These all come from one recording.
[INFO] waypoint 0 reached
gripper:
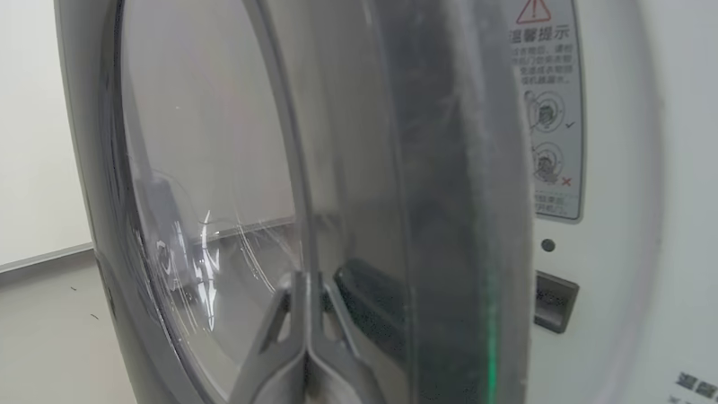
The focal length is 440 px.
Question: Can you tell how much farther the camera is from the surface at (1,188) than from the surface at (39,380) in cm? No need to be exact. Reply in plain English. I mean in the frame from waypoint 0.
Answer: Estimated 24 centimetres.

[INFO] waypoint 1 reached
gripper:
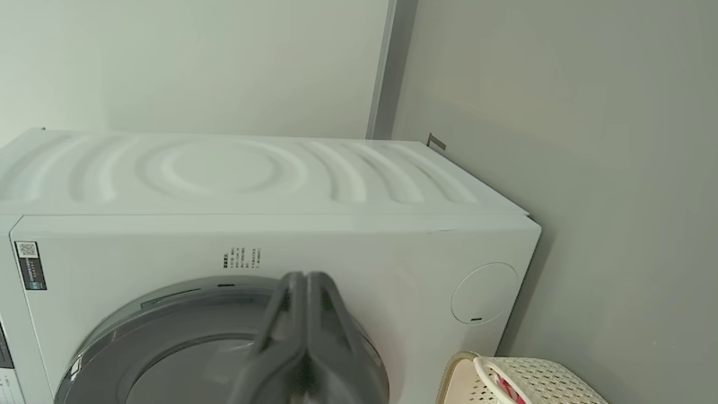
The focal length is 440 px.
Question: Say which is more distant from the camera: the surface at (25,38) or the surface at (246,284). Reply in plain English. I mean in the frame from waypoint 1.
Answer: The surface at (25,38) is further away.

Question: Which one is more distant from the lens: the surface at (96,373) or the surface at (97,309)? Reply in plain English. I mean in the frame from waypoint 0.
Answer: The surface at (97,309).

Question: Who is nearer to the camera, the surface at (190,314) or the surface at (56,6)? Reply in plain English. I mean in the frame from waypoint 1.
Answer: Looks like the surface at (190,314).

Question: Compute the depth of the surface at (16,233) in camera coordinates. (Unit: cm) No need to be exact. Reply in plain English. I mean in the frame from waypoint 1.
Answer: That's 35 centimetres.

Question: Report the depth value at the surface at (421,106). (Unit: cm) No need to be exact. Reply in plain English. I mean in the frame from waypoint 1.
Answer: I'd estimate 78 centimetres.

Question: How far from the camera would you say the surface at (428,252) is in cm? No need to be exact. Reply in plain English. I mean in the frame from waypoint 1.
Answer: Roughly 46 centimetres from the viewpoint.

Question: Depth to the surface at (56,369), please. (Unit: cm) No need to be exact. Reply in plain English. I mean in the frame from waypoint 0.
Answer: 68 centimetres from the camera.

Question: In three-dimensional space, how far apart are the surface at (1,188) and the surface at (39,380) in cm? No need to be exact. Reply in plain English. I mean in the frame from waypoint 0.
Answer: My estimate is 50 centimetres.

